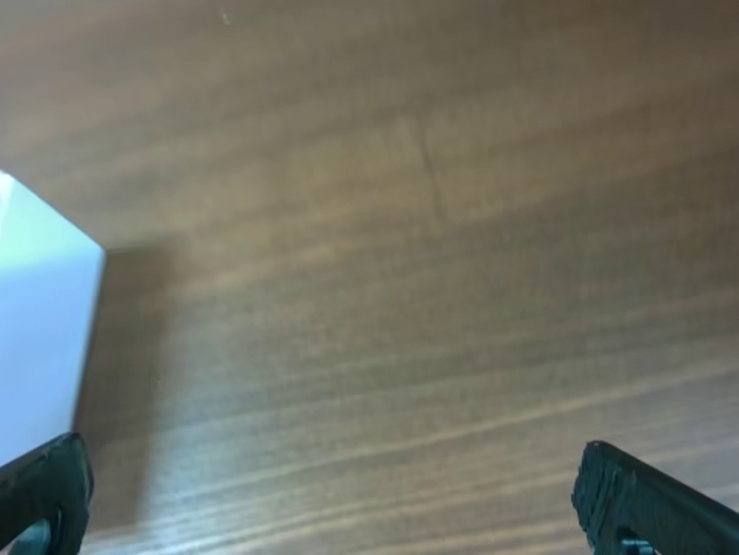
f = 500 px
the point at x=197, y=93 or the point at x=508, y=375 nearer to camera
The point at x=508, y=375
How far back from the lens is the point at x=514, y=469? (in millimetres)
250mm
How far away does the point at x=285, y=47 sit from the point where this was shot? (in millimetres)
427mm
What's the distance from my viewpoint to the point at x=300, y=417? (in millimetres)
278mm
